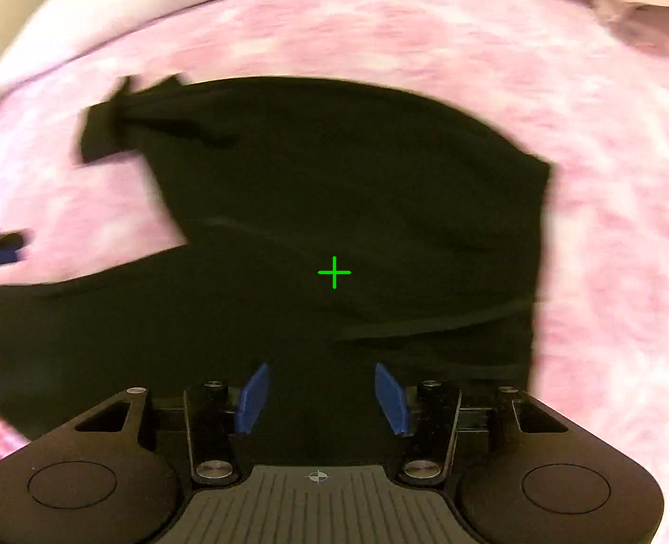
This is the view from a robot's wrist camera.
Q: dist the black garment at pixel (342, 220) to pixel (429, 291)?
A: The distance separating the black garment at pixel (342, 220) and pixel (429, 291) is roughly 85 millimetres.
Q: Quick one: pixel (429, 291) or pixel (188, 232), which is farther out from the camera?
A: Of pixel (188, 232) and pixel (429, 291), the camera is farther from pixel (188, 232).
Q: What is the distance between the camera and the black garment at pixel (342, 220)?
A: The distance between the camera and the black garment at pixel (342, 220) comes out to 268 millimetres.
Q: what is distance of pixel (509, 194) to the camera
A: The estimated depth of pixel (509, 194) from the camera is 255 millimetres.
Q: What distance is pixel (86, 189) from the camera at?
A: Pixel (86, 189) lies at roughly 341 millimetres from the camera.
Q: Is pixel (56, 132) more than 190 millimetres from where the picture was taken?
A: Yes.
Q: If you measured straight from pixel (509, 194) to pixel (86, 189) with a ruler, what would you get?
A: Measured point to point, pixel (509, 194) and pixel (86, 189) are 451 millimetres apart.
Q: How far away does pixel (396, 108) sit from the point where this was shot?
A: In camera coordinates, pixel (396, 108) has a depth of 290 millimetres.
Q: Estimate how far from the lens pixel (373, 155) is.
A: Relative to the camera, pixel (373, 155) sits at a depth of 281 millimetres.
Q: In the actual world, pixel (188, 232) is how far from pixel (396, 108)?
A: The direct distance between pixel (188, 232) and pixel (396, 108) works out to 215 millimetres.
